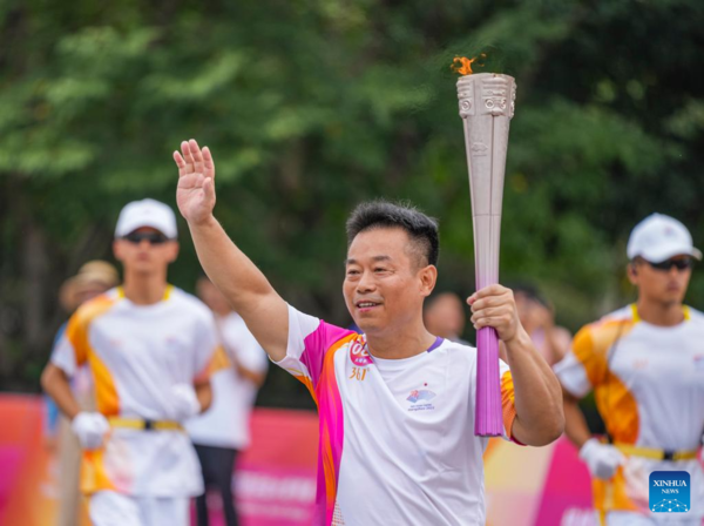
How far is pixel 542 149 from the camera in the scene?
2112 centimetres

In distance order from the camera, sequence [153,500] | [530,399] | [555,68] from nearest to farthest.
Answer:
1. [530,399]
2. [153,500]
3. [555,68]

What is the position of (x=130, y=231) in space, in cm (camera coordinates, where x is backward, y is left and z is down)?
(-1175, 112, -16)

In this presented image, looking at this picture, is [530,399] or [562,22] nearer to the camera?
[530,399]

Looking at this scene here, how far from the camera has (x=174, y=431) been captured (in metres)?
11.6

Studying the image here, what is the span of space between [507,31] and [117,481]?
5.80 metres

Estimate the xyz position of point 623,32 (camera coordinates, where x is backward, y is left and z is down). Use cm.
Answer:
(-1428, -168, -142)

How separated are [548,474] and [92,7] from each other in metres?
10.6

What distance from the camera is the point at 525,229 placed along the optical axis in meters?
23.5

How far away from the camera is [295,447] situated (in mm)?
17406

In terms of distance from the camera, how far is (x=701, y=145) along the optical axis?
56.4 ft

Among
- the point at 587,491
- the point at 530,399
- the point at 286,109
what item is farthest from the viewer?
the point at 286,109

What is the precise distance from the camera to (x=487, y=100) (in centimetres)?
630

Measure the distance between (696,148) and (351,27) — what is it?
5.89 meters

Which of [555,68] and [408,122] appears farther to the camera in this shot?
[408,122]

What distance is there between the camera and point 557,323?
3487 centimetres

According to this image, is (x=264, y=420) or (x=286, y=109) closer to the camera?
(x=264, y=420)

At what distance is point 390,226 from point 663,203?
11.5 metres

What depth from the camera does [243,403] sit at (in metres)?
16.1

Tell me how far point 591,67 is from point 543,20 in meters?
0.84

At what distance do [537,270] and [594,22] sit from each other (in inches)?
448

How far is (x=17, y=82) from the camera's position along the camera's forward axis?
909 inches

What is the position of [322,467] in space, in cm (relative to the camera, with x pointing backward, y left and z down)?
(-686, 9, 61)
